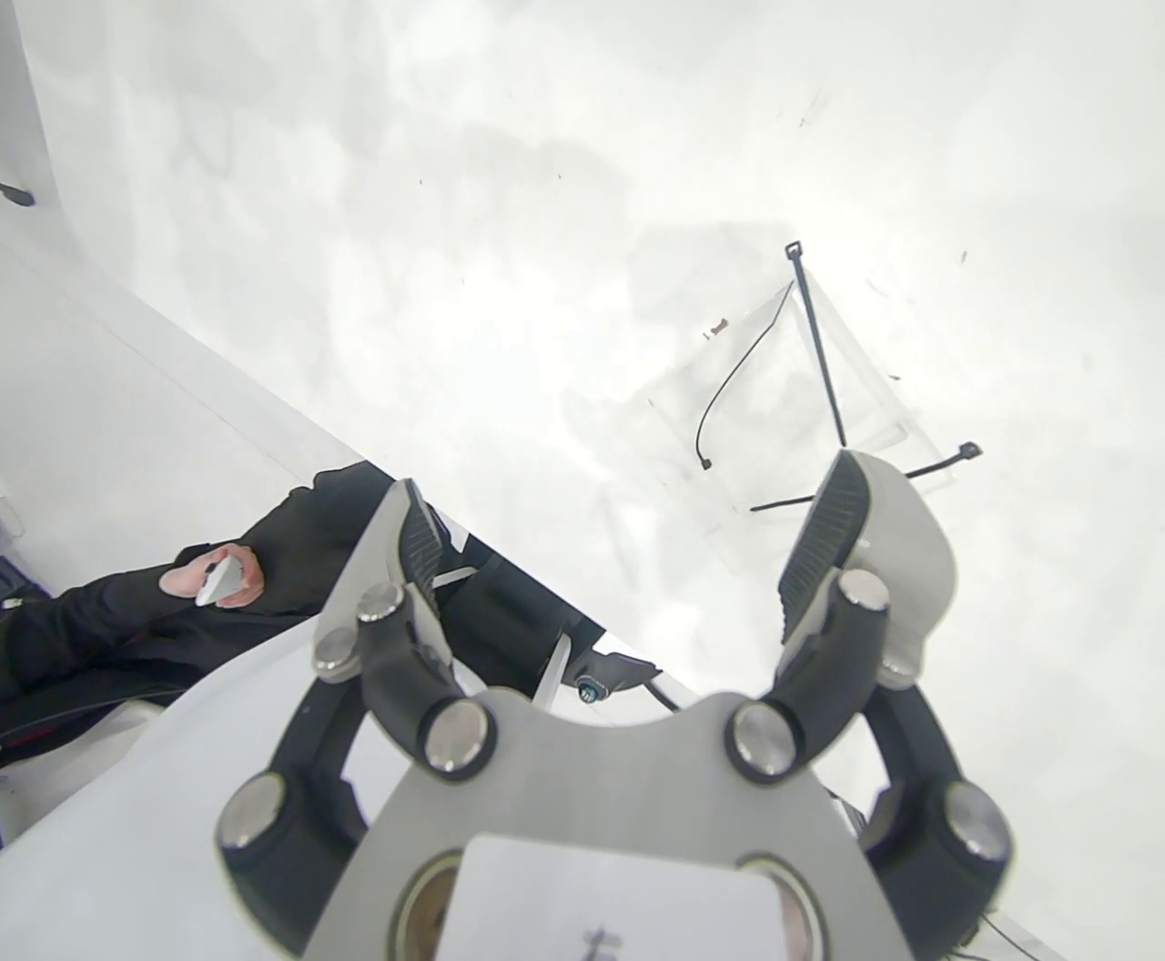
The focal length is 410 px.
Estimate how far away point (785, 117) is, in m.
0.150
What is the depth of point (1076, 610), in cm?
17.7
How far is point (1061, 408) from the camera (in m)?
0.154
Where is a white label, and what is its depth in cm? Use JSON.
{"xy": [523, 899], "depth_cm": 4.4}
